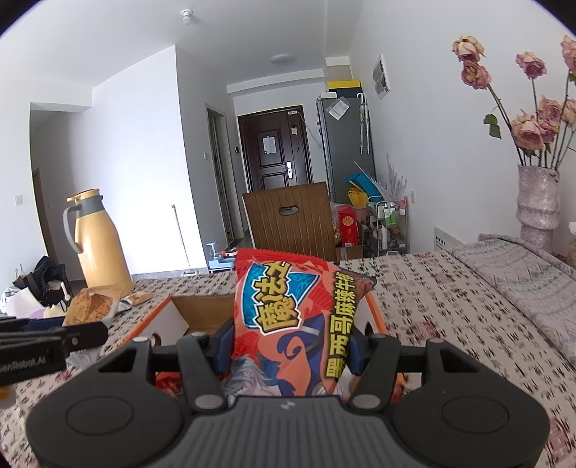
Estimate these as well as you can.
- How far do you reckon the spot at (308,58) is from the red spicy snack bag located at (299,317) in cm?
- approximately 433 cm
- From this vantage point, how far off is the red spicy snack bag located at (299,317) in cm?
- approximately 13 cm
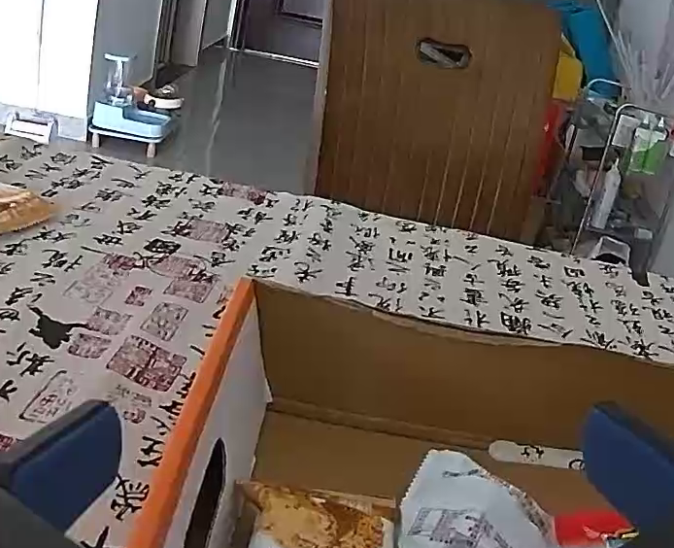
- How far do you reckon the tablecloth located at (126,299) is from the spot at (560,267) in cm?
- approximately 35 cm
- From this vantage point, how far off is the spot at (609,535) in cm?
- approximately 29 cm
